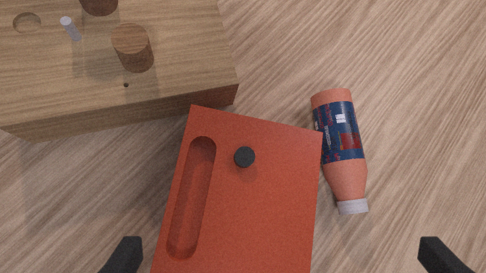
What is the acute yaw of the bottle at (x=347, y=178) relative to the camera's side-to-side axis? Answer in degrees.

83°.

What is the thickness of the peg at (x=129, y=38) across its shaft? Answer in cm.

3 cm.

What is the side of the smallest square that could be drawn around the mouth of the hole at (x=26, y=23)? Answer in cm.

2 cm.

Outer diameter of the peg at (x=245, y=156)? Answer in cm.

2 cm.

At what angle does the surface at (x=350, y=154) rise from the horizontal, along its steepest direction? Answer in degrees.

7°.

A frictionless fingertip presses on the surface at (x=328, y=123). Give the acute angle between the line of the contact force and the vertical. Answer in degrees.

46°.

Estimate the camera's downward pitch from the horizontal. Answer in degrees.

74°.

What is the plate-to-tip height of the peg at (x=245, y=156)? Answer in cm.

1 cm.

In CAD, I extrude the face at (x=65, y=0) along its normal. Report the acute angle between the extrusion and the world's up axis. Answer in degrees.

0°.

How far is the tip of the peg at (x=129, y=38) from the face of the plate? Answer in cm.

4 cm.

